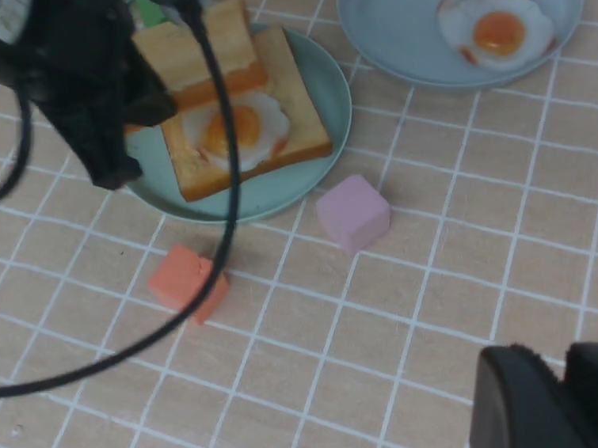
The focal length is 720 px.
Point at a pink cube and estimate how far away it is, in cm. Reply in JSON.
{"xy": [352, 208], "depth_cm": 47.4}
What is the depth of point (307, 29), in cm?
60.0
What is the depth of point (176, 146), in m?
0.540
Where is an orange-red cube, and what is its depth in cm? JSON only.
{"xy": [180, 275], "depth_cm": 47.1}
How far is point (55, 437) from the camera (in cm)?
47.0
